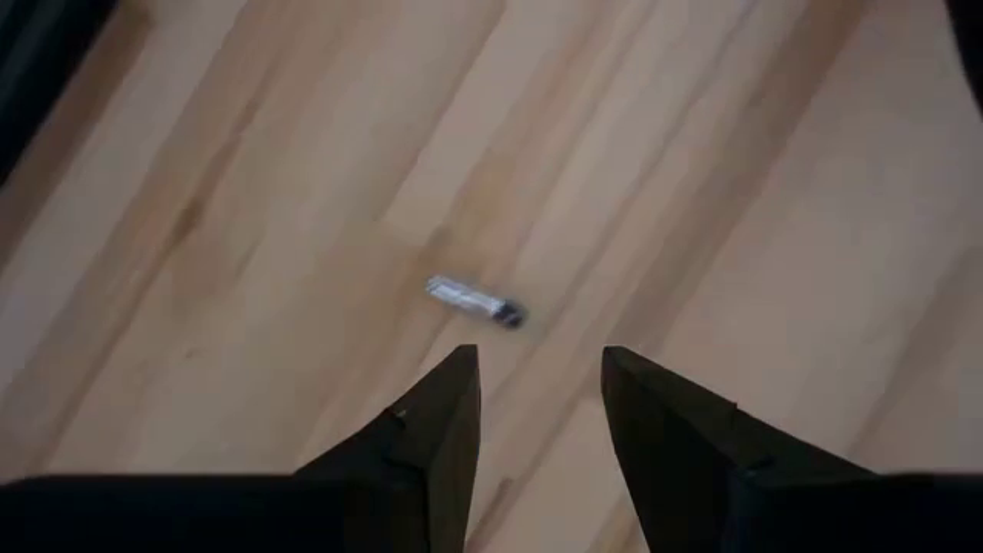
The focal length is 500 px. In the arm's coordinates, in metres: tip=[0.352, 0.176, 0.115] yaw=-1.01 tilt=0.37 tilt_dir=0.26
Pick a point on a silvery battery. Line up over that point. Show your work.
Silvery battery: at (475, 300)
Where the gripper would land: (489, 326)
Offset right in the picture ~ -0.007 m
Offset up in the picture ~ 0.011 m
Picture right, in the arm's axes = (cos(yaw), sin(yaw)) = (cos(-1.01), sin(-1.01)) = (0.532, -0.847)
Picture up, in the arm's axes = (-sin(yaw), cos(yaw)) = (0.847, 0.532)
Move = offset right * picture right + offset up * picture up = -0.007 * (0.532, -0.847) + 0.011 * (0.847, 0.532) = (0.006, 0.012) m
New position = tip + move = (0.352, 0.176) + (0.006, 0.012) = (0.358, 0.188) m
Distance to move = sqrt(0.006**2 + 0.012**2) = 0.013 m
Lined up before the move (within 0.02 m)? 0.013 < 0.02, so yes
